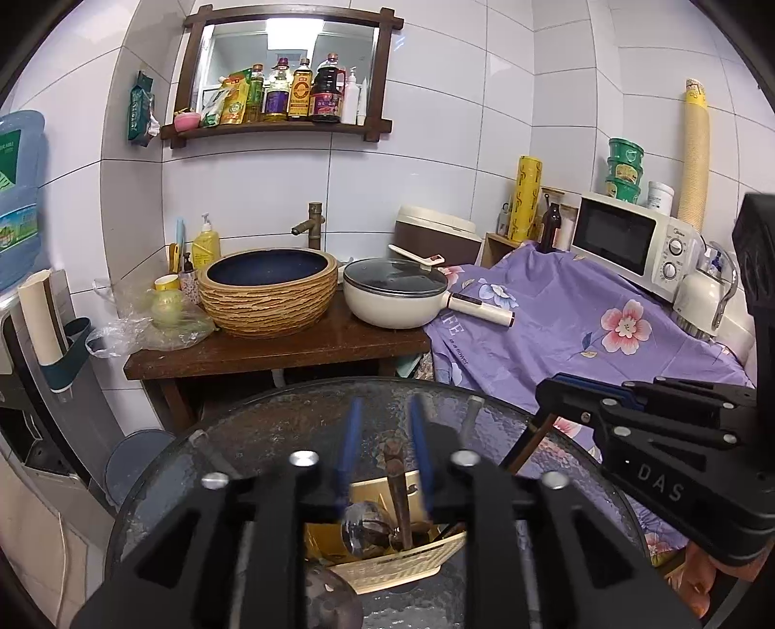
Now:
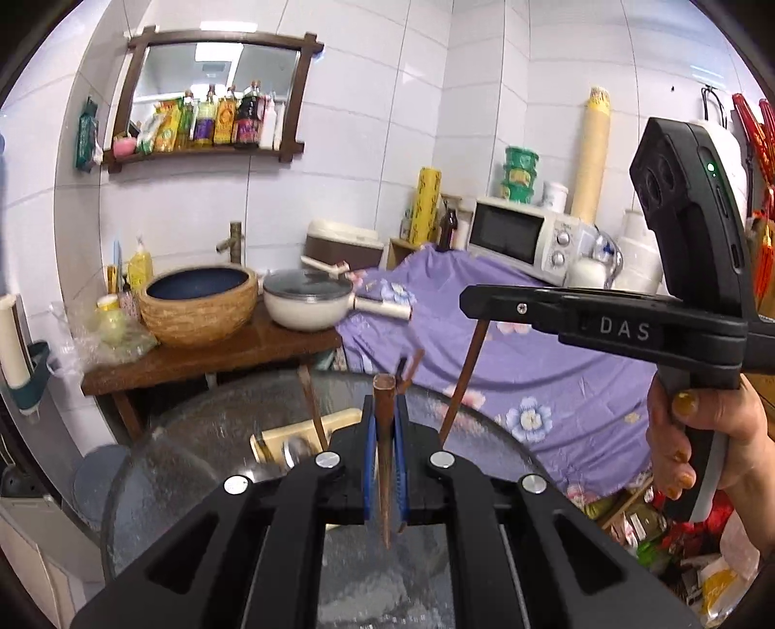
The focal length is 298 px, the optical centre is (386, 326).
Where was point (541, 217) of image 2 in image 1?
[652, 220]
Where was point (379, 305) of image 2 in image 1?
[476, 307]
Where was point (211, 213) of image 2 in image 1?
[288, 192]
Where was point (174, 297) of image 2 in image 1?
[237, 282]
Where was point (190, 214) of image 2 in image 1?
[263, 193]
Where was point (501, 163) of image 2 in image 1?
[604, 157]
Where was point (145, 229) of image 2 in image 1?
[212, 207]
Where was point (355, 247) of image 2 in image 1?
[451, 237]
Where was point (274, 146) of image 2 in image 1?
[358, 123]
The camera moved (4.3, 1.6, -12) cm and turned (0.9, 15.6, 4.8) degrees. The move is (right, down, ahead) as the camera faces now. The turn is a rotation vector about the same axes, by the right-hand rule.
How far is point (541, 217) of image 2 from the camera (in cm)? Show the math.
In image 1: (652, 220)
Lens distortion: too large to triangulate
Depth ≈ 89.5 cm
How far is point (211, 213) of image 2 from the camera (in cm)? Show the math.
In image 1: (288, 192)
Lens distortion: too large to triangulate
Depth ≈ 89.7 cm
